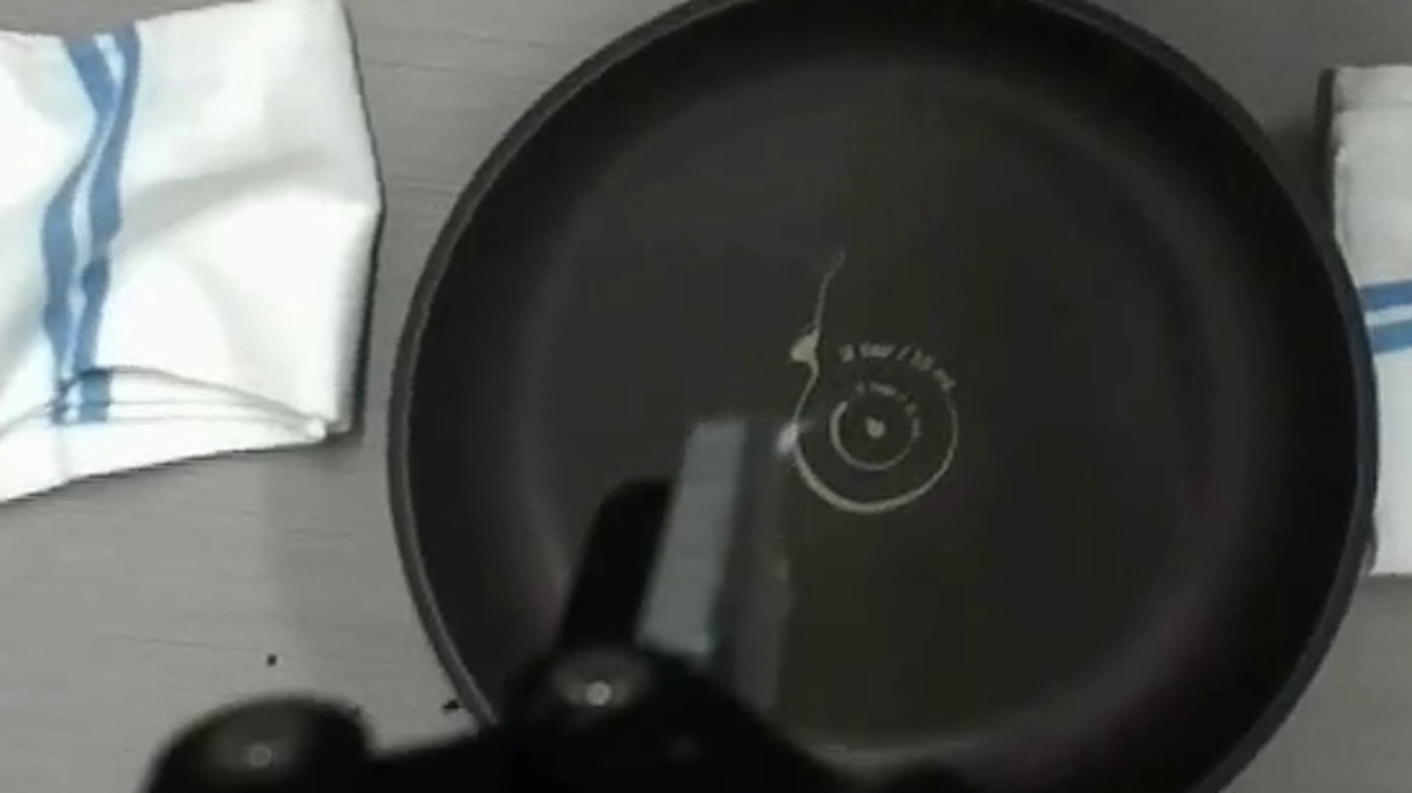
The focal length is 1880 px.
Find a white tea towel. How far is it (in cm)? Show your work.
Location: (116, 193)
Edges: (102, 34), (125, 468)
Apparent span = √((125 − 102)² + (468 − 34)²) = 435 px
Real span ≈ 14.4 cm
Distance from the camera = focal length × real span / apparent span = 1880 × 14.4 / 435 = 62.2 cm
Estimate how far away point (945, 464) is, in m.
0.642
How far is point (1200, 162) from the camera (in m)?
0.595
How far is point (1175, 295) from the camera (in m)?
0.623
